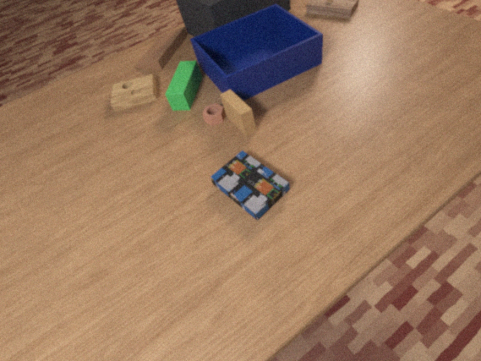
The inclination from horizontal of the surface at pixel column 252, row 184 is 0°.
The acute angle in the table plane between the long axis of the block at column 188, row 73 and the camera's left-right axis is 81°.
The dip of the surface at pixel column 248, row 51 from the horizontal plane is 0°.
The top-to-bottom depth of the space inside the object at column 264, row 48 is 0.062 m.
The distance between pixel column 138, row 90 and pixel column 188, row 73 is 0.131 m.
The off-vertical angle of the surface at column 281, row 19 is 0°.
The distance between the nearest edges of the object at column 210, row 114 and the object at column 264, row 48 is 0.027 m.
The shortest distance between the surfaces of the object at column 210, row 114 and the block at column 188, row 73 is 0.044 m.
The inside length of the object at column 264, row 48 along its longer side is 0.216 m.
